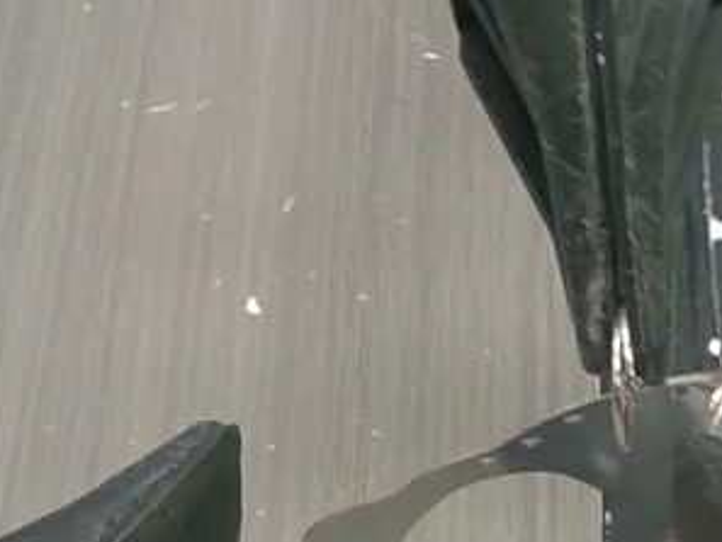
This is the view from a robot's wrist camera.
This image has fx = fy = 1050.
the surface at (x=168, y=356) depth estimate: 59.7 cm.
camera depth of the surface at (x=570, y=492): 50.8 cm.
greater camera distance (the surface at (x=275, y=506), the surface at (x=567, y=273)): The surface at (x=275, y=506).
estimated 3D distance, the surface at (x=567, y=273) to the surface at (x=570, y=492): 37.3 cm.
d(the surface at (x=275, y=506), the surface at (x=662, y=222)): 42.3 cm.
